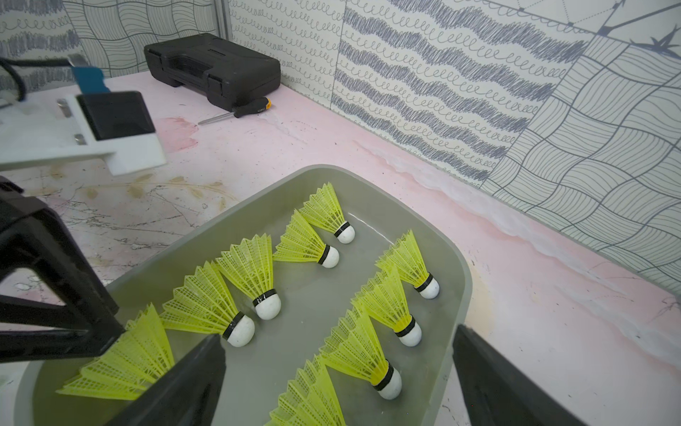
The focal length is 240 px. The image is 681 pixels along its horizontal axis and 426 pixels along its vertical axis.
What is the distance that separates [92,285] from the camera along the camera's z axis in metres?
0.160

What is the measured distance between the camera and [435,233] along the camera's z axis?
0.999 ft

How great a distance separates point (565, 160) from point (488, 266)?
243 mm

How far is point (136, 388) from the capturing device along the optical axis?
6.83 inches

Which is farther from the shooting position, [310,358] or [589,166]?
[589,166]

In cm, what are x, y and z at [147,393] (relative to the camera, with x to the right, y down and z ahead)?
(-5.3, 4.8, 6.6)

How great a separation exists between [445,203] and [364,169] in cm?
16.5

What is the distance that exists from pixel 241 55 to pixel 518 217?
68.3 centimetres

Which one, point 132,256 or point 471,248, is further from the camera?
point 471,248

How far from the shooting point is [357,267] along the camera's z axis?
12.66 inches

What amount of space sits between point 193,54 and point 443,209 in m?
0.604

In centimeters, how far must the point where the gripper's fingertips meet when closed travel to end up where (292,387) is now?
17.0

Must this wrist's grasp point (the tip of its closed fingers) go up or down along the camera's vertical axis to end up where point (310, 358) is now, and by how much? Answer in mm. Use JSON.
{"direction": "down", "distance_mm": 92}

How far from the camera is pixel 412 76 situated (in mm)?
492

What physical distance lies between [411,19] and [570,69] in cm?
26.9

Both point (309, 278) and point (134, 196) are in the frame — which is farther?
point (134, 196)

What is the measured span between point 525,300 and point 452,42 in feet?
1.365

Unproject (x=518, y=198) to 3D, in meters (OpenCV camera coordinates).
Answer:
(0.378, -0.018, 0.496)

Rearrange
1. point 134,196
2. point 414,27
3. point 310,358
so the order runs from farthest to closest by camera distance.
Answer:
point 414,27, point 134,196, point 310,358

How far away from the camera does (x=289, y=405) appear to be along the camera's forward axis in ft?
0.699

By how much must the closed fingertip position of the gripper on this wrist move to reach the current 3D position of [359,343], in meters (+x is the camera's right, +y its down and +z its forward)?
(0.019, 0.060, 0.114)

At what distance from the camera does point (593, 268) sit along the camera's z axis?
0.407 meters

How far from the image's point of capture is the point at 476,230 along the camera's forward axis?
415 mm

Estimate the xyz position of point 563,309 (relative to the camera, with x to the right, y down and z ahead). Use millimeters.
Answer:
(324, 135, 341)

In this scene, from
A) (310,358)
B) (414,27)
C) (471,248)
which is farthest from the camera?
(414,27)

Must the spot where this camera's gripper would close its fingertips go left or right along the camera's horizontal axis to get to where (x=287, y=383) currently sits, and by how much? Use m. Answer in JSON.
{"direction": "left", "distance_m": 0.048}

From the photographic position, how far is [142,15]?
553 mm
